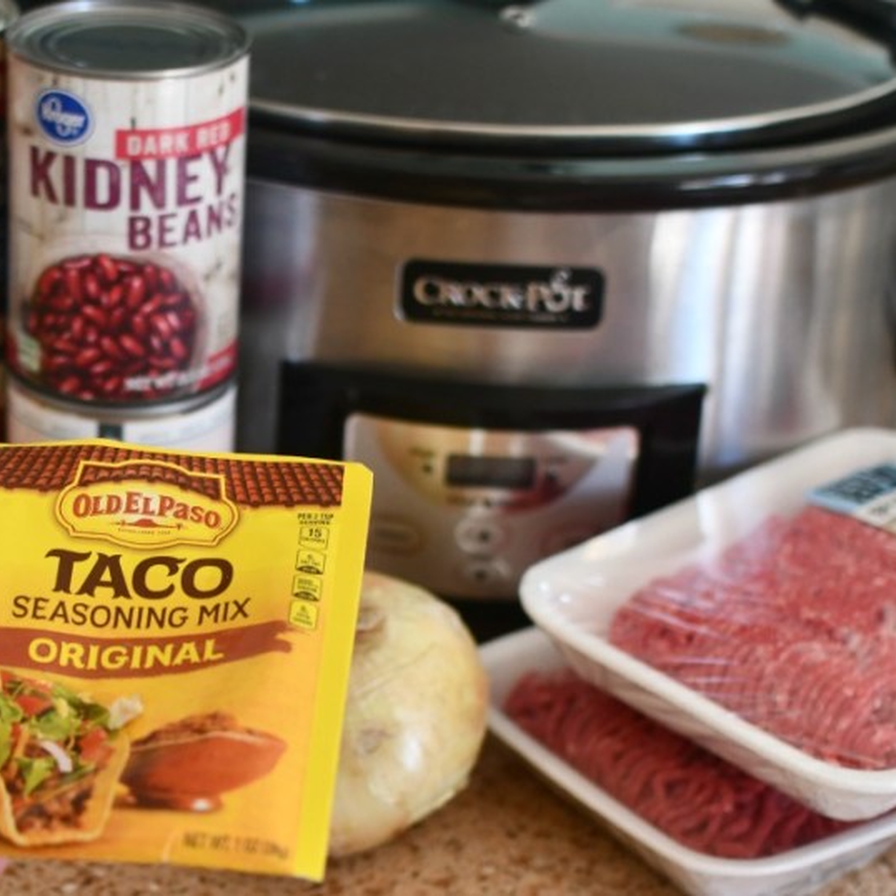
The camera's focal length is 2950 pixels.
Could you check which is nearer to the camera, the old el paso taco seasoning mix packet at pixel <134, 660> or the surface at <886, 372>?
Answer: The old el paso taco seasoning mix packet at pixel <134, 660>
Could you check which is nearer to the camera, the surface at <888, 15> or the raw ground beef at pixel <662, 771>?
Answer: The raw ground beef at pixel <662, 771>
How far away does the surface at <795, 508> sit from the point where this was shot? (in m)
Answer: 1.02 m
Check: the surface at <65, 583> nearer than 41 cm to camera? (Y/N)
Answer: N
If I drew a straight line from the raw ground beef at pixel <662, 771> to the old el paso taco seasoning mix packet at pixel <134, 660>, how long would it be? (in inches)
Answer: 8 in
